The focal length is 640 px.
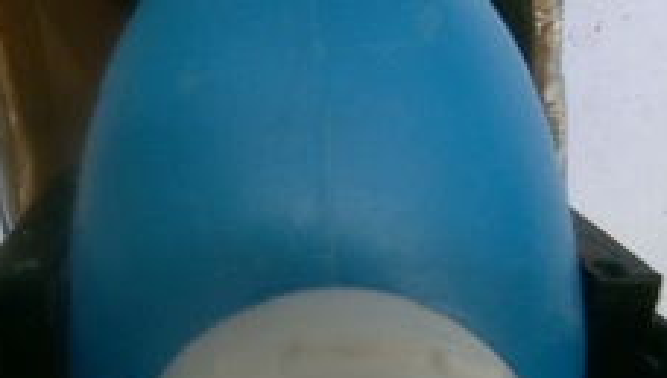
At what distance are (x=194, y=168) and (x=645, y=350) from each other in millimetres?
59

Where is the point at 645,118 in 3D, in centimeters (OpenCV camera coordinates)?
(12.5, -2.9, 28.3)

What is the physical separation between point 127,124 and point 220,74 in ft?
0.04

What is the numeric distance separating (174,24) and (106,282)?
3.4cm

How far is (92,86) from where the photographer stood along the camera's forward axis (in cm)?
15.5

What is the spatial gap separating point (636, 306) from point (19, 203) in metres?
0.10

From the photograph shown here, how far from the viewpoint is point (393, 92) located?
0.08m

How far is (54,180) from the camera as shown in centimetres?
11.8

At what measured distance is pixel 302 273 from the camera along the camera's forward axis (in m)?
0.07

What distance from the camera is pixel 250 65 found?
7.5 cm

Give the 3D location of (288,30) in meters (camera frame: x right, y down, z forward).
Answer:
(-0.006, -0.019, 0.077)

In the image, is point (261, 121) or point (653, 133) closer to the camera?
point (261, 121)

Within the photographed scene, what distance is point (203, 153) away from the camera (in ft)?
0.23

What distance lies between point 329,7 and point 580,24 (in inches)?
8.71

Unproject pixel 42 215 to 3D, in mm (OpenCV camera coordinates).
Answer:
(-42, 4, 86)

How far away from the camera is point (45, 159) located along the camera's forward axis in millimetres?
119

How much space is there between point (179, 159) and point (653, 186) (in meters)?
0.26

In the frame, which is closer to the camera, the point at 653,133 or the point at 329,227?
the point at 329,227

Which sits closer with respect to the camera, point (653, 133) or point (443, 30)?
point (443, 30)

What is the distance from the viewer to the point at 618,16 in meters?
0.27

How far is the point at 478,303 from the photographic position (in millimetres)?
73
